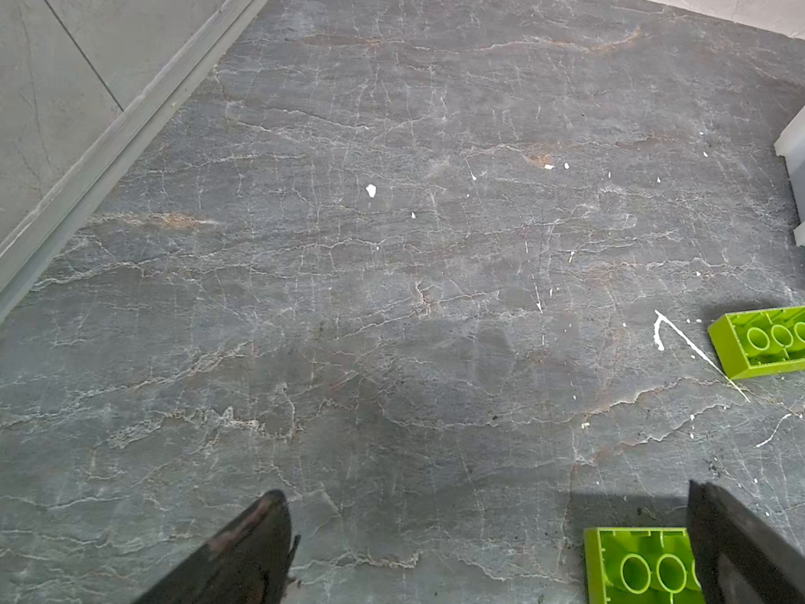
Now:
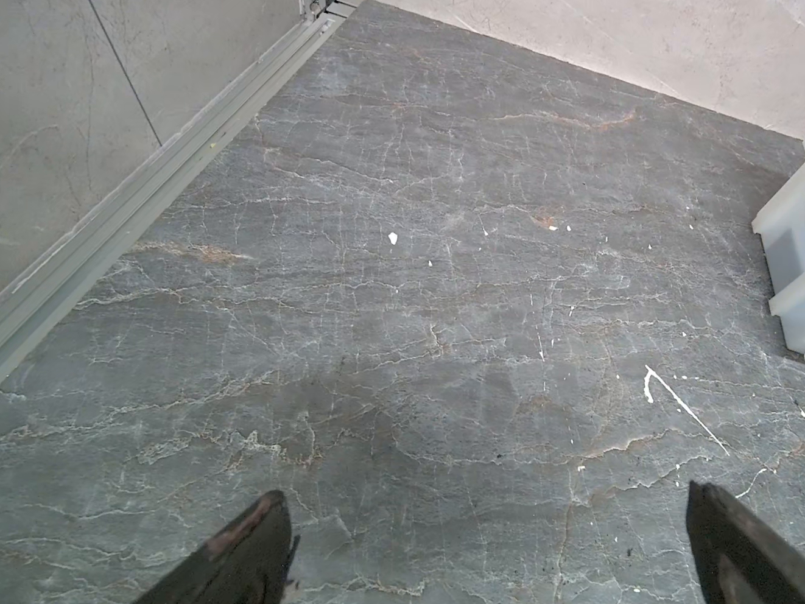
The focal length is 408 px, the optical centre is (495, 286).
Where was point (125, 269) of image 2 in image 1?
[82, 244]
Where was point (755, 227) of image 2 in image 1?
[779, 149]
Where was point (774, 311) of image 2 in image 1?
[799, 241]
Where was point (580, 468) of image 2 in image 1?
[584, 425]
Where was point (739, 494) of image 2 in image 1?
[760, 442]
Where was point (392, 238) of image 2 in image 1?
[370, 190]
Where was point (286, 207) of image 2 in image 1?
[253, 165]
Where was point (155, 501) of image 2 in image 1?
[129, 486]
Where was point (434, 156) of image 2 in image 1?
[414, 97]
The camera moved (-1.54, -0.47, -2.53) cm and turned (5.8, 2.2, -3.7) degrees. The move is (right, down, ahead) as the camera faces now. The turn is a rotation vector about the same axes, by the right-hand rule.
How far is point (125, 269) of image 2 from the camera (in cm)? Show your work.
In image 1: (82, 244)
Lens distortion: small
Without the rotation = (82, 244) rotated by (-5.8, -2.2, 3.7) degrees = (55, 257)
Shift in x = 55 − 125 = -70 px
Pixels from centre = 55 − 495 = -440 px
Depth = (focal length × move right − pixels from centre × move ahead) ÷ shift = (408 × (-1.54) − (-440) × (-2.53)) ÷ (-70) = (-628.32 − 1113.2) ÷ (-70) = -1741.52 ÷ (-70) = 24.9 cm
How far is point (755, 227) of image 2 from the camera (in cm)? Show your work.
In image 1: (779, 149)
Lens distortion: small, but non-square pixels can throw off triangulation
Estimated depth ≈ 38.6 cm
